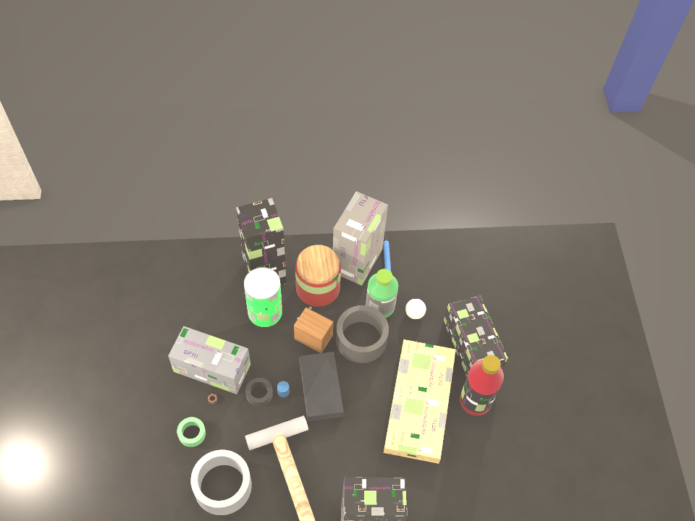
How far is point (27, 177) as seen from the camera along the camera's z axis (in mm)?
2794

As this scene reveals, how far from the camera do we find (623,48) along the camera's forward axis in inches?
119.35

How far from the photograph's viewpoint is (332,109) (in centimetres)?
315.0

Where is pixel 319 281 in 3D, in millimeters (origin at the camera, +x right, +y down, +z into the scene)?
(-52, 38, 1595)

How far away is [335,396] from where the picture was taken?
5.110 ft

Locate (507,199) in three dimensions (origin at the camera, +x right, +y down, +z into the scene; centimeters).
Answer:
(55.3, -21.1, 296.8)

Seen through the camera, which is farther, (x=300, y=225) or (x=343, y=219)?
(x=300, y=225)

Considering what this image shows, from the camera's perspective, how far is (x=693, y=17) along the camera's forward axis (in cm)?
346.7

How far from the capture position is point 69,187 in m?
2.930

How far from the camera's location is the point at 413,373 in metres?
1.584

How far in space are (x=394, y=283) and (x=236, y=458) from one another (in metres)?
0.429

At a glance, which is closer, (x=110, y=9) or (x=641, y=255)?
(x=641, y=255)

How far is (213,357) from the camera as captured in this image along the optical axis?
153.7 centimetres

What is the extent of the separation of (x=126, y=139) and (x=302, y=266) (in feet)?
5.443

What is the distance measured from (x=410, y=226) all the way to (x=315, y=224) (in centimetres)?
31.9

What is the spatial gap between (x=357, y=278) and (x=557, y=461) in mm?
503

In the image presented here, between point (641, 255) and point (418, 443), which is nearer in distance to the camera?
point (418, 443)

